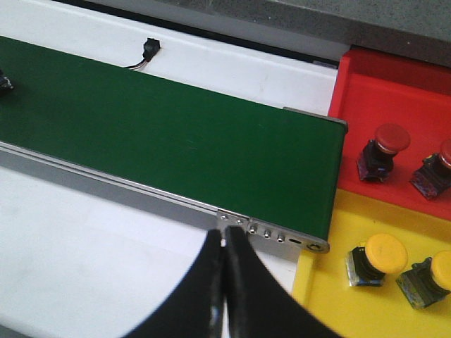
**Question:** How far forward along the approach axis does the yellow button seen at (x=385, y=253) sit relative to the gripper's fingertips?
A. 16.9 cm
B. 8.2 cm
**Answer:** A

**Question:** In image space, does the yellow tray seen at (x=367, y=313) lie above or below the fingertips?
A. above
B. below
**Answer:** B

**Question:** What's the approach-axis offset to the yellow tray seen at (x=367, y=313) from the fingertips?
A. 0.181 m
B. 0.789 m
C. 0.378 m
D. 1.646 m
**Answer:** A

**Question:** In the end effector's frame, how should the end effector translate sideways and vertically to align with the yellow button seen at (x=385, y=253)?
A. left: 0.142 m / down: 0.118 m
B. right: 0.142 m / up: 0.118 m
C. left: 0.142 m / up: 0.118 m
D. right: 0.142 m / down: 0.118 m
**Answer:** D

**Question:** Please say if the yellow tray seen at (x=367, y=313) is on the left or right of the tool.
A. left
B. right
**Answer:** B

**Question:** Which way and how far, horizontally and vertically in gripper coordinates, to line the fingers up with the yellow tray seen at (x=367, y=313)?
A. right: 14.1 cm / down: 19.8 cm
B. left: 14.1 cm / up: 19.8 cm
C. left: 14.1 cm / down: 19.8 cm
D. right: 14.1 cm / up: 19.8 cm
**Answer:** A

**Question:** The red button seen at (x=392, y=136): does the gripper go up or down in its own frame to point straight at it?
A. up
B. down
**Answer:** B

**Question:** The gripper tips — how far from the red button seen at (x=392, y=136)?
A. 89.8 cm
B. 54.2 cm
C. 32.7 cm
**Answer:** C

